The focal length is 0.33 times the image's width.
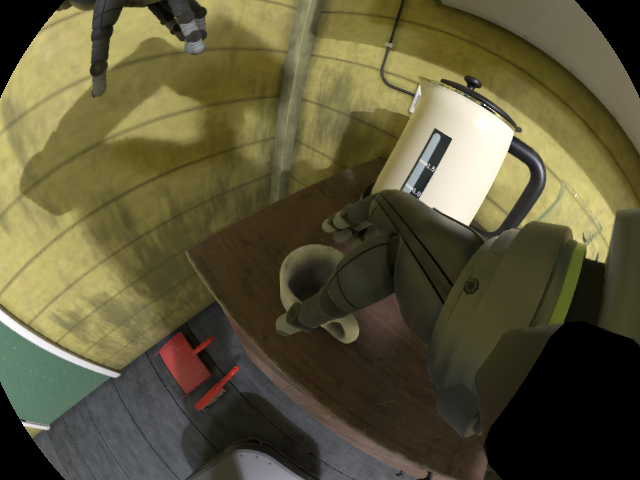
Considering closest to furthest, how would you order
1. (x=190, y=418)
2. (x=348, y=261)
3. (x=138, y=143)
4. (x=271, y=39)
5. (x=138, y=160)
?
(x=348, y=261), (x=138, y=143), (x=138, y=160), (x=271, y=39), (x=190, y=418)

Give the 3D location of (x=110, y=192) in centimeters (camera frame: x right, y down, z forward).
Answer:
(-48.6, -11.0, 30.7)

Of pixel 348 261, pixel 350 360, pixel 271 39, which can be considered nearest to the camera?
pixel 348 261

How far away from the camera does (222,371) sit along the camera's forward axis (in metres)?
0.740

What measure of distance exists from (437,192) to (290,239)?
6.99 inches

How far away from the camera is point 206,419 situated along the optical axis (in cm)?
56.8

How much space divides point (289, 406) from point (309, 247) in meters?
0.895

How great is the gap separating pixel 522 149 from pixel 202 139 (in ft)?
2.087

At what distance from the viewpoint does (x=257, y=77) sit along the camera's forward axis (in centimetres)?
43.4

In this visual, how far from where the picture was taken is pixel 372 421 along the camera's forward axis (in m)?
0.130

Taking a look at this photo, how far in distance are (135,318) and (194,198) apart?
0.539 m

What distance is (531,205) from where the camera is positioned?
0.542ft

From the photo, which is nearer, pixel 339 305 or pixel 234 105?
pixel 339 305

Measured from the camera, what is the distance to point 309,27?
0.361 metres

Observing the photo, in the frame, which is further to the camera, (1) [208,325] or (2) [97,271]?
(1) [208,325]

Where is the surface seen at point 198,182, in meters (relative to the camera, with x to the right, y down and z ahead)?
(-0.348, -0.165, 0.521)

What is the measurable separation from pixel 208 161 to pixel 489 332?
63.4 centimetres

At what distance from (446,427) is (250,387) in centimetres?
86.6

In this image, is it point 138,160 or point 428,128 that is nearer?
point 428,128

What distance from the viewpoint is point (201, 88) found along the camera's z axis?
1.138 feet

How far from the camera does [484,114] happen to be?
0.442 ft

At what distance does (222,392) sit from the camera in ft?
2.204

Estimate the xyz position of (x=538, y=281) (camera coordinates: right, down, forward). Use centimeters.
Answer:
(3.8, 0.7, 2.2)
